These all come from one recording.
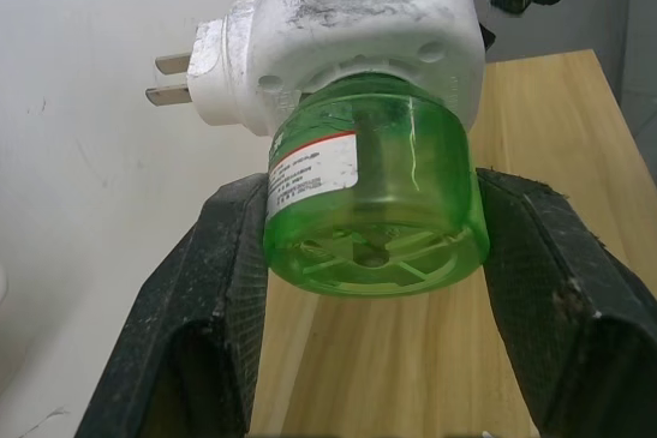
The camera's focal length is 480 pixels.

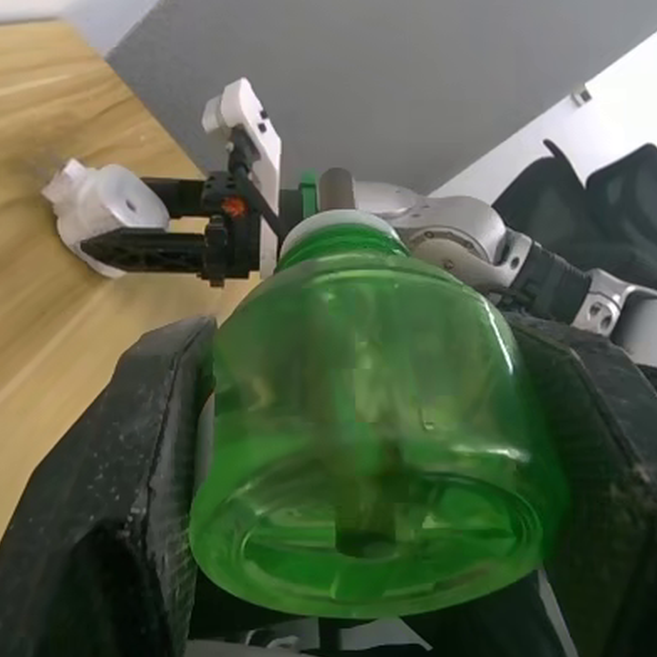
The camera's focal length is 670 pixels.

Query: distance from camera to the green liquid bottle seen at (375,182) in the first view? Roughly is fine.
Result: 7 centimetres.
